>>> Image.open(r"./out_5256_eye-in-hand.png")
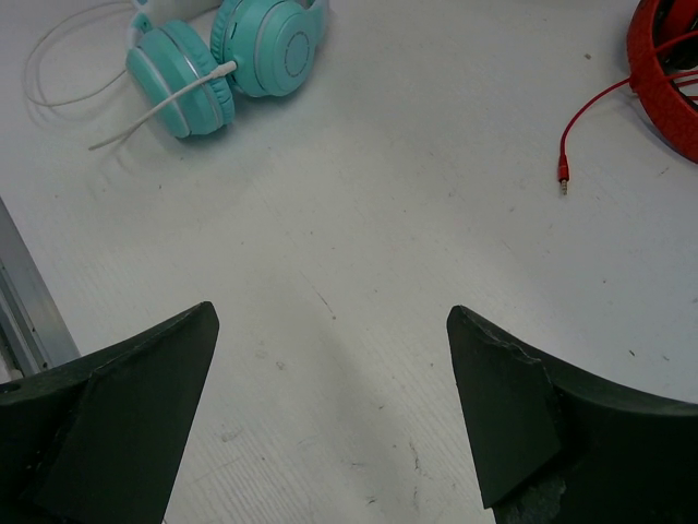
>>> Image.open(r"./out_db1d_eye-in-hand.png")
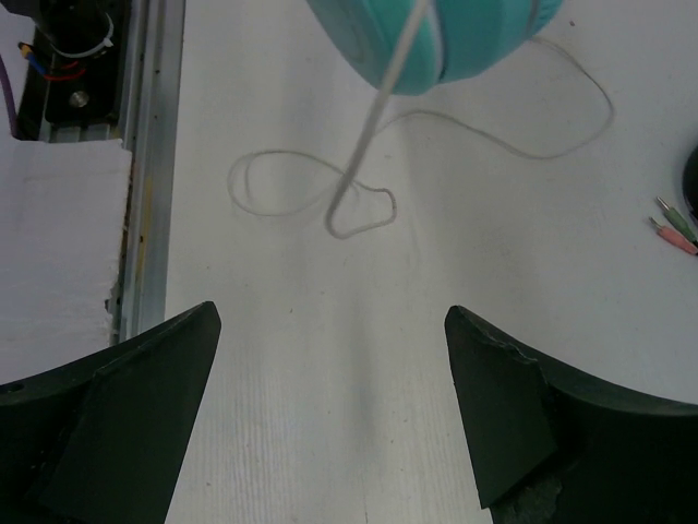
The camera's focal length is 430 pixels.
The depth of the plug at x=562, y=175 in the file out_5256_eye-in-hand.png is 33.0 cm.
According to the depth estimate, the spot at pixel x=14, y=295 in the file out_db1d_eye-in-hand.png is 36.7 cm from the camera.
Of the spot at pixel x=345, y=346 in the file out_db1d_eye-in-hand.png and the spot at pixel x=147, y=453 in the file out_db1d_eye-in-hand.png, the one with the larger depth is the spot at pixel x=345, y=346 in the file out_db1d_eye-in-hand.png.
